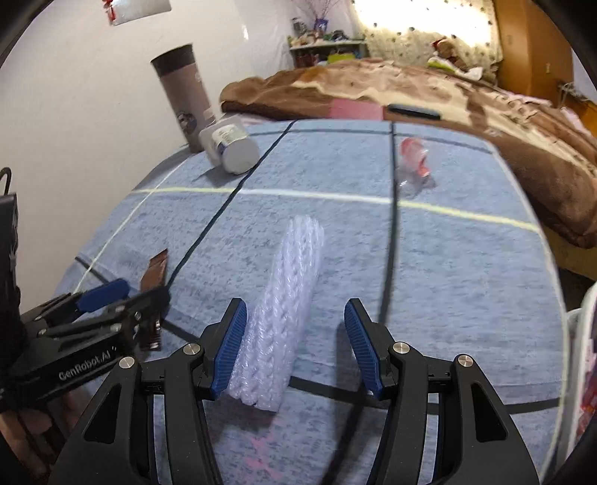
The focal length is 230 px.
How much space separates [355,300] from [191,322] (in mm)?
109

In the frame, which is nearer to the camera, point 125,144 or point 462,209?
point 462,209

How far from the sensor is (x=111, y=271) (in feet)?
0.646

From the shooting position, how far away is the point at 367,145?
25.2 cm

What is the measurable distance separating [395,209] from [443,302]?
0.087 meters

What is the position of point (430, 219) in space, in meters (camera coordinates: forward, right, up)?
(0.158, 0.109, 0.023)

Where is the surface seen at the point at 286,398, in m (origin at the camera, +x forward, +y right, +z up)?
(0.102, -0.003, -0.078)

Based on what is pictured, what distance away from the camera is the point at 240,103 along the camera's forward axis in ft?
1.745

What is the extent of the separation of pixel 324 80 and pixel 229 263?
75.6cm

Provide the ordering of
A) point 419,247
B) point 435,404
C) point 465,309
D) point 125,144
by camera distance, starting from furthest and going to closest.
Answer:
1. point 125,144
2. point 419,247
3. point 465,309
4. point 435,404

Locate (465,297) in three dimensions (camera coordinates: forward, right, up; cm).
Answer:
(11.2, 10.8, -3.1)

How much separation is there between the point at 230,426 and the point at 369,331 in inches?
3.57

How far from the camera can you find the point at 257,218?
20.0cm

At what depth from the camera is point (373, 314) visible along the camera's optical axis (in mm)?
124

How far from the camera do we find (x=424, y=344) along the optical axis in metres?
0.103

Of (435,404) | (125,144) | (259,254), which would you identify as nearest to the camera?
(435,404)

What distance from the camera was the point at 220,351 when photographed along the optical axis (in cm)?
7.5

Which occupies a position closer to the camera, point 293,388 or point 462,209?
point 293,388

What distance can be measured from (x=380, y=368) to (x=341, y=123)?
34.1 centimetres

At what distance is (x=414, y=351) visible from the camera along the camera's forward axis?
0.226 feet

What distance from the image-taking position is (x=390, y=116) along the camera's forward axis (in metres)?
0.432

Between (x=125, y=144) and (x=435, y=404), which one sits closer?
(x=435, y=404)
